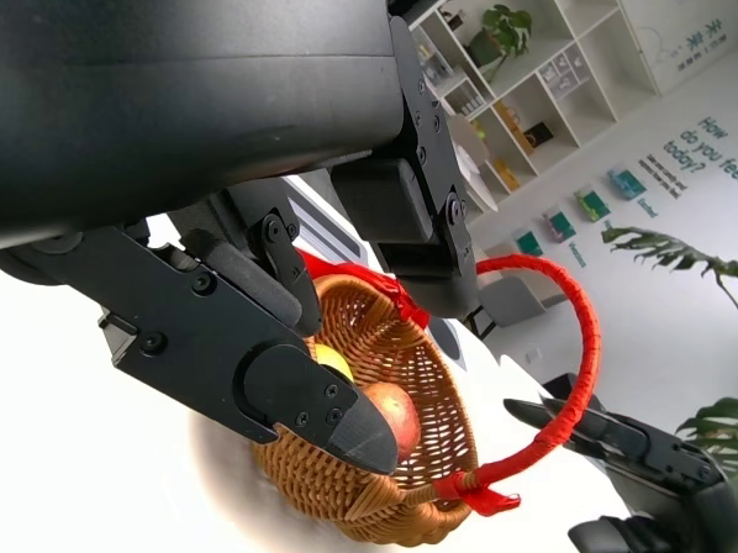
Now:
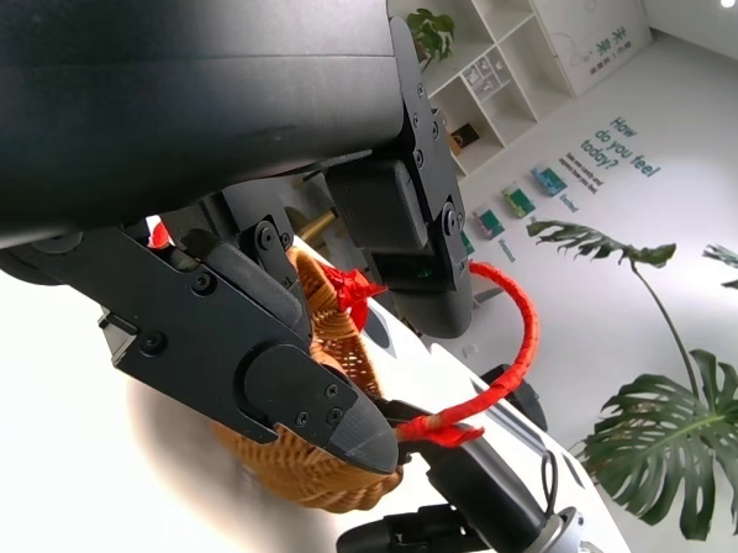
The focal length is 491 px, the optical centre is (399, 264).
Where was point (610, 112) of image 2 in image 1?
[698, 112]
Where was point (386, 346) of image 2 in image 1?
[457, 357]
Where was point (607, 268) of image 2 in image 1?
[688, 280]
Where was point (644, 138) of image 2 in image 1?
[735, 140]
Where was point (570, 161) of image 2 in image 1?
[651, 163]
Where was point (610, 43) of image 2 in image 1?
[702, 37]
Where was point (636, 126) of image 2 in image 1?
[727, 127]
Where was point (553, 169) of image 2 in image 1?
[631, 171]
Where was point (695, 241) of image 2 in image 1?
out of view
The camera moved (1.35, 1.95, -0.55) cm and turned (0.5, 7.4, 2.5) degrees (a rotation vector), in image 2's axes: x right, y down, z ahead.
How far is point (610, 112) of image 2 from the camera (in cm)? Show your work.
Same point in image 1: (698, 112)
Lens distortion: small
Corrected for the turn = (698, 112) rotated by (-0.5, -7.4, -2.5) degrees = (610, 116)
Disparity in y = 116 - 112 = 4 px, too small to triangulate
Estimated depth: about 322.4 cm
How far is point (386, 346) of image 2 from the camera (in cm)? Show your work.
Same point in image 1: (457, 357)
Lens distortion: small
Corrected for the turn = (457, 357) rotated by (-0.5, -7.4, -2.5) degrees = (397, 360)
Disparity in y = 360 - 346 = 14 px
Pixels from centre = 360 - 264 = 96 px
Depth = (focal length * move down - pixels from centre * move ahead) / disparity = (491 * 1.95 - 96 * (-0.55)) / 14 = (957.45 - (-52.8)) / 14 = 1010.25 / 14 = 72.2 cm
